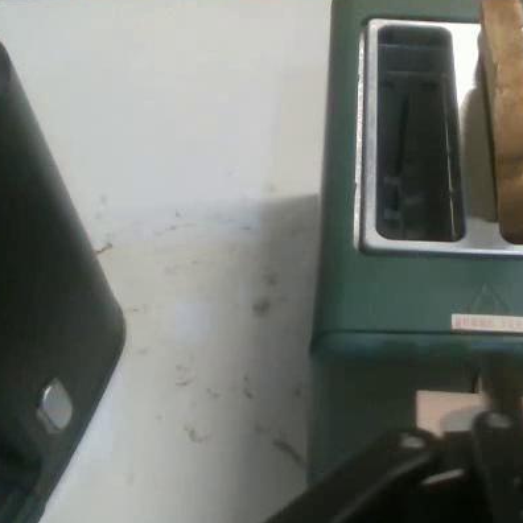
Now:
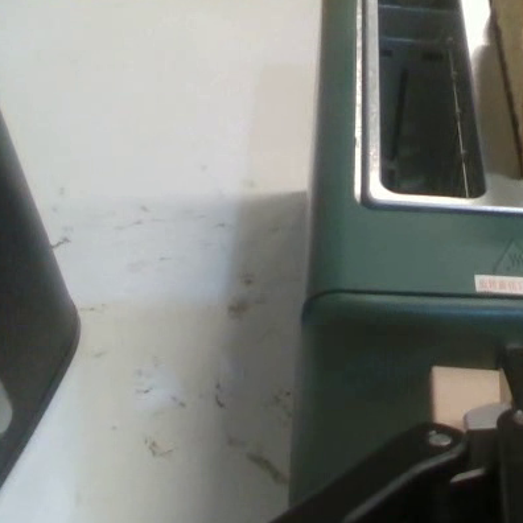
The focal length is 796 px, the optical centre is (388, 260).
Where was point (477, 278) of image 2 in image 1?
[453, 316]
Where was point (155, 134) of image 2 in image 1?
[184, 141]
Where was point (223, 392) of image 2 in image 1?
[251, 384]
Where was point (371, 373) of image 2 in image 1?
[368, 392]
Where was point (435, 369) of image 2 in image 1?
[419, 392]
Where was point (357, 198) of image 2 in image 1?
[355, 244]
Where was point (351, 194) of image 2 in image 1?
[351, 239]
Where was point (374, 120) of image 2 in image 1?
[371, 170]
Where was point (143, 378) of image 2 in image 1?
[181, 372]
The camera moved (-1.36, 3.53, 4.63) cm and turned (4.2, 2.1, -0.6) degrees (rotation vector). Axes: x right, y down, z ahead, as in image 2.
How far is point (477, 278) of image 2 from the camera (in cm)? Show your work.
Same point in image 1: (453, 316)
Lens distortion: small
Corrected for the turn = (453, 316) rotated by (-4.2, -2.1, 0.6) degrees = (423, 375)
Parallax in y = 375 - 278 = 97 px
Pixels from centre = 375 - 260 = 115 px
Depth = (focal length · move down - pixels from centre · move ahead) / parallax = (796 · 3.53 - 115 · 4.63) / 97 = (2809.88 - 532.45) / 97 = 2277.43 / 97 = 23.5 cm
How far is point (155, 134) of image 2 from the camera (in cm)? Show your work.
Same point in image 1: (184, 141)
Lens distortion: small
Corrected for the turn = (184, 141) rotated by (-4.2, -2.1, 0.6) degrees = (155, 197)
Parallax in y = 197 - 134 = 63 px
Pixels from centre = 197 - 260 = -63 px
Depth = (focal length · move down - pixels from centre · move ahead) / parallax = (796 · 3.53 - (-63) · 4.63) / 63 = (2809.88 - (-291.69)) / 63 = 3101.57 / 63 = 49.2 cm
